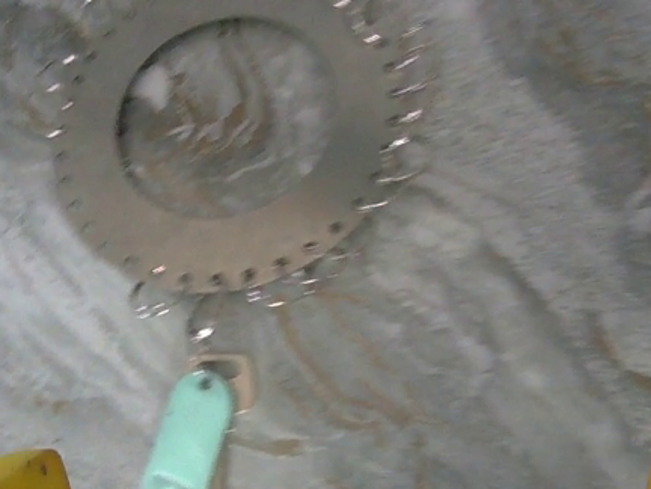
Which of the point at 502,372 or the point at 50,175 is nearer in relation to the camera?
the point at 502,372

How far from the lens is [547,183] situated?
7.94 inches

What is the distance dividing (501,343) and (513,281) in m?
0.021

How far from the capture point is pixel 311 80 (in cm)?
23.0

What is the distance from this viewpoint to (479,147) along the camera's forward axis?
0.210 meters

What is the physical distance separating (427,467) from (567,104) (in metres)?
0.135

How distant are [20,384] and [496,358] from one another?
0.548 ft

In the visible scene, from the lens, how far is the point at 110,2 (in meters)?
0.258

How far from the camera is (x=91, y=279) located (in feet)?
0.725

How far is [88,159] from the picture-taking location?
23.5cm

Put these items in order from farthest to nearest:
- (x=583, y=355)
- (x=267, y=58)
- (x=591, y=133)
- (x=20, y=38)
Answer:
(x=20, y=38) → (x=267, y=58) → (x=591, y=133) → (x=583, y=355)

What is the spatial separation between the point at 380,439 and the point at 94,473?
3.84 inches

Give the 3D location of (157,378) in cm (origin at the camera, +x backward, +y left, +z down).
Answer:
(-20.6, 5.8, 4.6)

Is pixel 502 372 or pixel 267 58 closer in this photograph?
pixel 502 372

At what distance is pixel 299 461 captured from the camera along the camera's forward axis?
18.9 cm

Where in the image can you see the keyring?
[363,132]

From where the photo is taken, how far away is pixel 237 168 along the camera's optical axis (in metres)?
0.224

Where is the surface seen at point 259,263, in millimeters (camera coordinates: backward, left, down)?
(-208, 23, 7)
